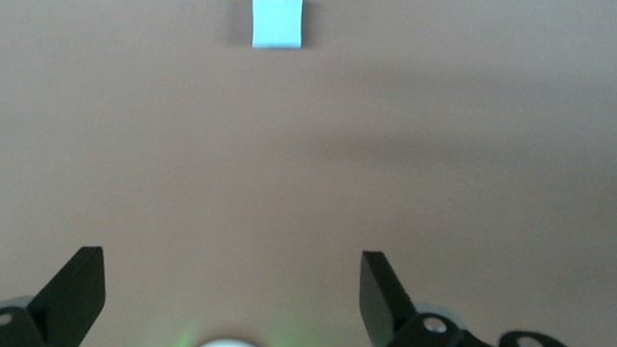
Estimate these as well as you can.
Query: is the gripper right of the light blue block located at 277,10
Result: no
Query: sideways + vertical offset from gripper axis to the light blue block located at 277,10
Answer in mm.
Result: The gripper should go 30 millimeters to the right and 150 millimeters up.
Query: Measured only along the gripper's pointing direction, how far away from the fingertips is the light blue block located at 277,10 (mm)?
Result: I'd say 374 millimeters.
